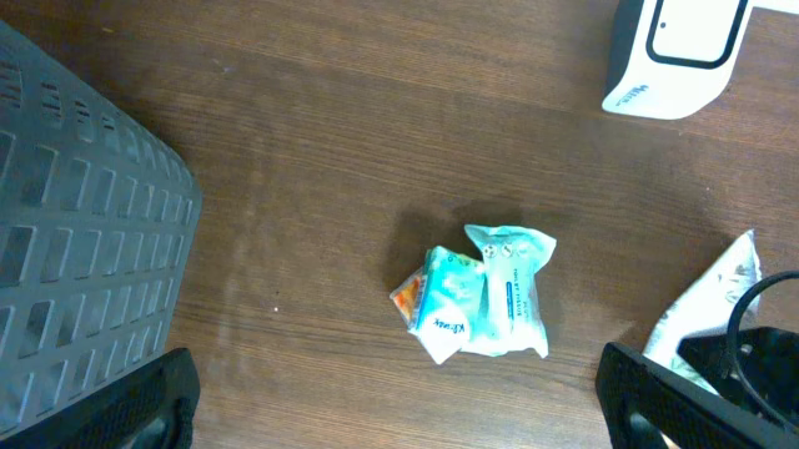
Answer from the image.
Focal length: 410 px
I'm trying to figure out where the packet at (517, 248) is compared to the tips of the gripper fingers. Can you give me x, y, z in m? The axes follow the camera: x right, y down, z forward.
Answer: 0.103, -0.013, 0.256
